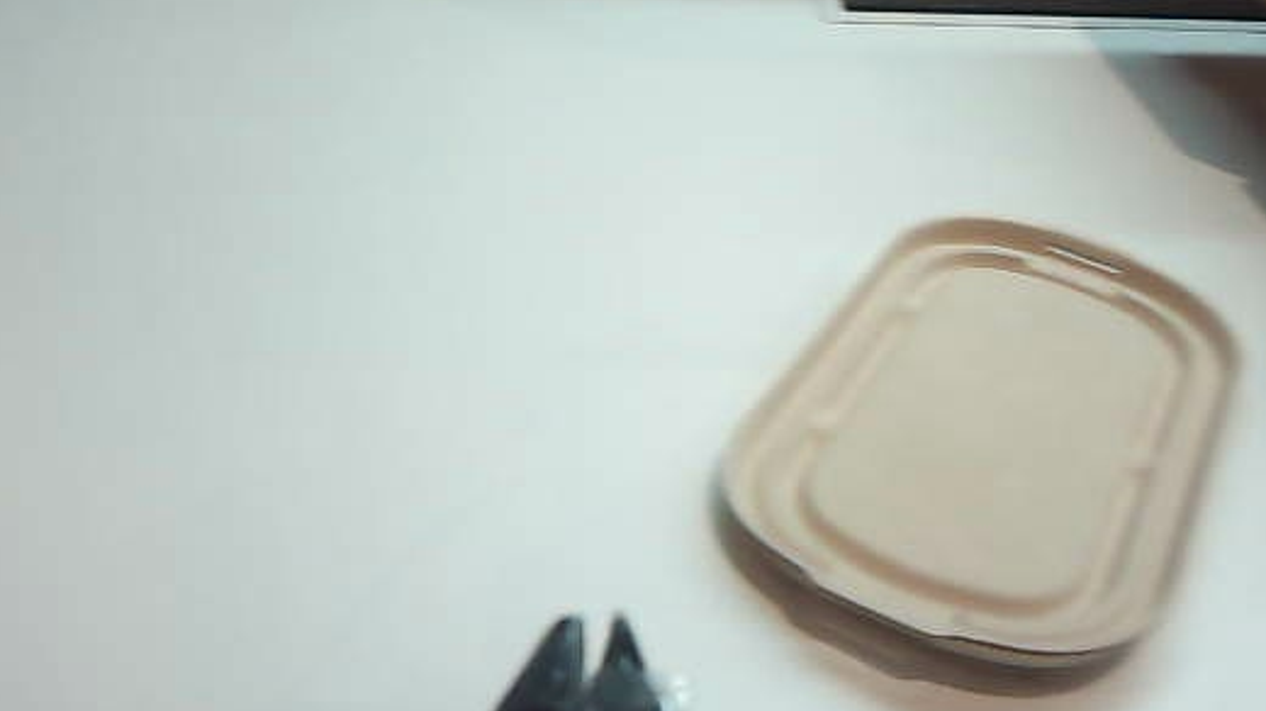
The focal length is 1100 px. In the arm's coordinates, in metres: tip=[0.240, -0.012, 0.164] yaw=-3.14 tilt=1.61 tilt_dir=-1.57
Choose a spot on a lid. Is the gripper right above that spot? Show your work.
Lid: at (977, 458)
Where the gripper would land: below the picture
Gap right in the picture ≈ 0.090 m
Gap up in the picture ≈ 0.194 m
Picture right, in the arm's axes = (cos(yaw), sin(yaw)) = (cos(-3.14), sin(-3.14)) = (-1.000, -0.002)
Picture up, in the arm's axes = (-sin(yaw), cos(yaw)) = (0.002, -1.000)
Move = gap right * picture right + gap up * picture up = 0.090 * (-1.000, -0.002) + 0.194 * (0.002, -1.000) = (-0.090, -0.194) m
Goal = tip + move = (0.240, -0.012) + (-0.090, -0.194) = (0.150, -0.206) m
Length of the move = sqrt((-0.090)^2 + (-0.194)^2) = 0.214 m
Lined up (within 0.02 m)? 0.214 >= 0.02, so no
